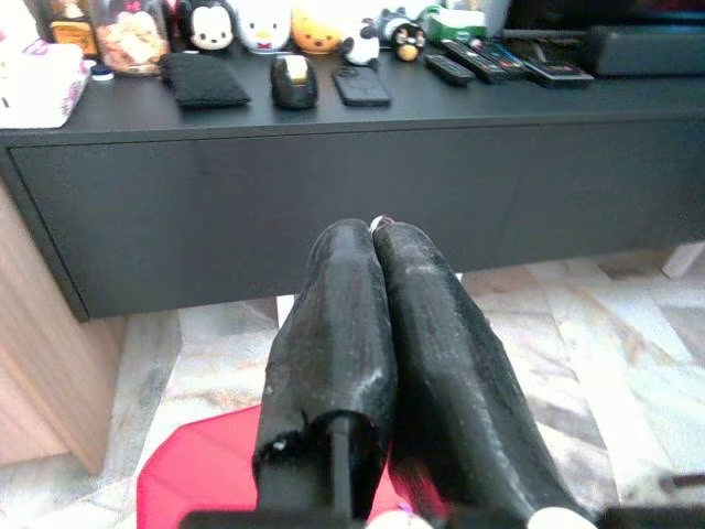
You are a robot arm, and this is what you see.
Check: pixel (76, 88) nearer than 100 centimeters to camera? Answer yes or no.
yes

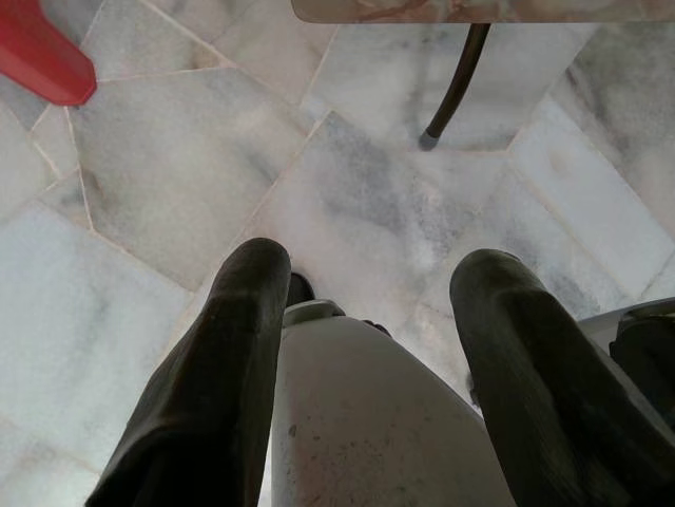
Check: pixel (575, 183) nearer than 99 centimeters to camera? Answer yes or no.
yes

